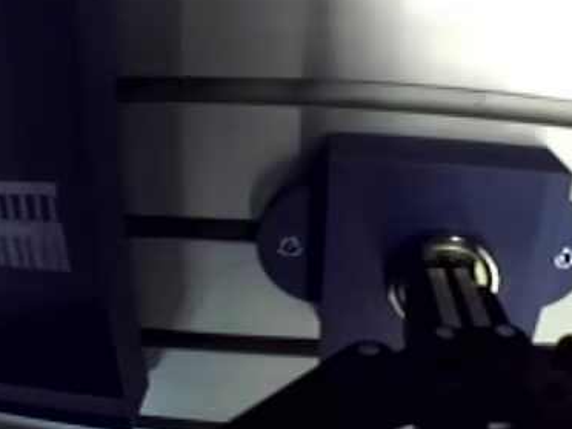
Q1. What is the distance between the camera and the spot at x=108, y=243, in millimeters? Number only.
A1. 200

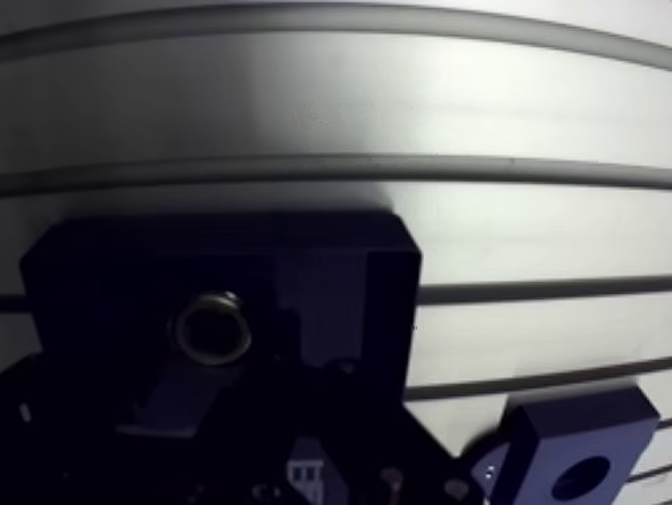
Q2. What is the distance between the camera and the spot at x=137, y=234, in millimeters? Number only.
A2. 157

